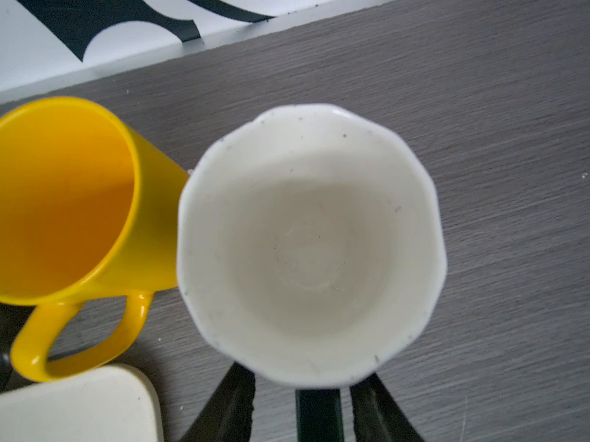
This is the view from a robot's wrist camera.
how to center the jaws on the mug seen at <73, 189>? left or right, up or down, how much
A: right 5.0in; up 1.6in
B: left 5.0in; up 1.6in
C: right 5.0in; down 1.6in
D: left 5.0in; down 1.6in
Answer:
B: left 5.0in; up 1.6in
Going 5in along the direction the fingers point: short of the mug seen at <73, 189> still?
A: Yes
B: No
Answer:
B: No
